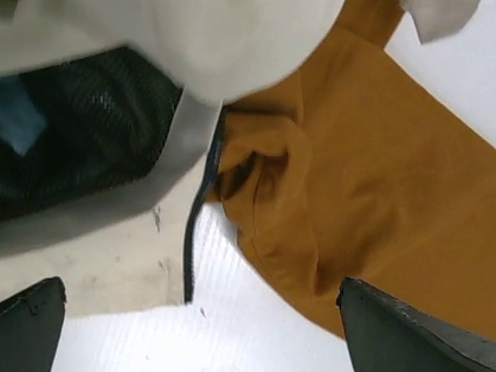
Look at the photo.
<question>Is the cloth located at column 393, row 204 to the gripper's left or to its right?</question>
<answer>Right.</answer>
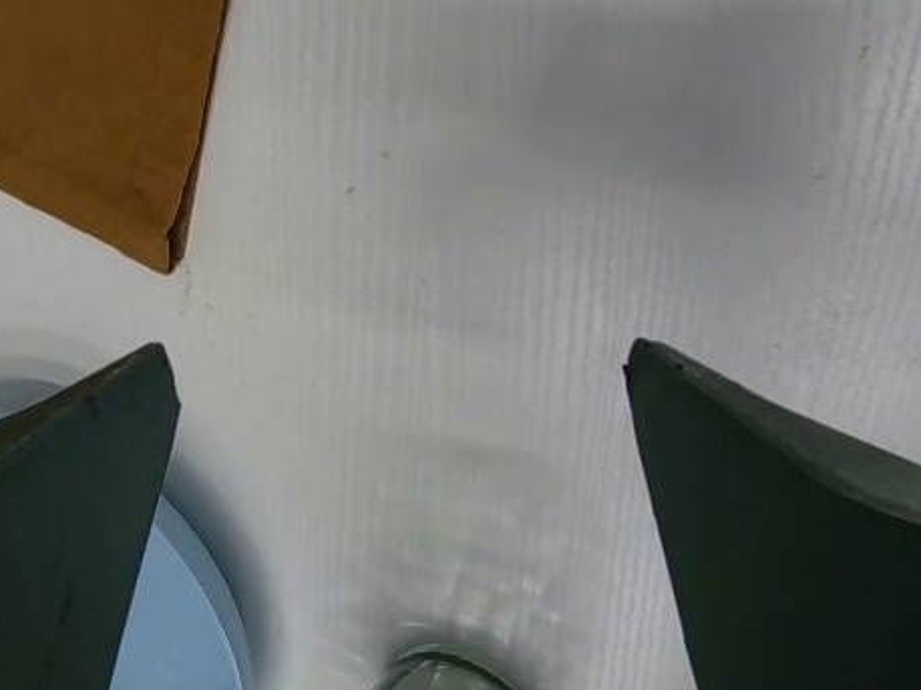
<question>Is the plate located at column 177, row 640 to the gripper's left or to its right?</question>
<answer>Left.</answer>
